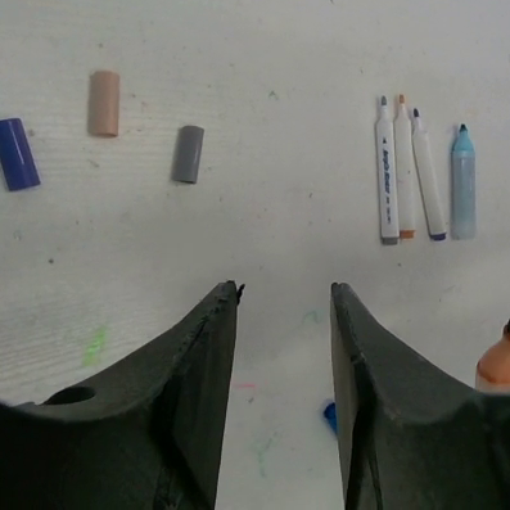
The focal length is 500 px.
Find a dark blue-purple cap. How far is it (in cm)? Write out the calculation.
Pixel: (16, 157)
Endpoints: (4, 120), (24, 187)
Size in the image = sqrt((24 - 4)^2 + (187 - 120)^2) = 70 px
Physical size ≈ 3.0 cm
Depth = focal length * physical size / size in the image = 500 * 3.0 / 70 = 21.4 cm
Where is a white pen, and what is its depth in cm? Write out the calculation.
Pixel: (389, 233)
Endpoints: (383, 97), (390, 243)
Size in the image = sqrt((390 - 383)^2 + (243 - 97)^2) = 146 px
Physical size ≈ 11.1 cm
Depth = focal length * physical size / size in the image = 500 * 11.1 / 146 = 38.0 cm
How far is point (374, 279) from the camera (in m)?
0.38
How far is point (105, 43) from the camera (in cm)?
24.4
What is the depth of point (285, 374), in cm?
32.1
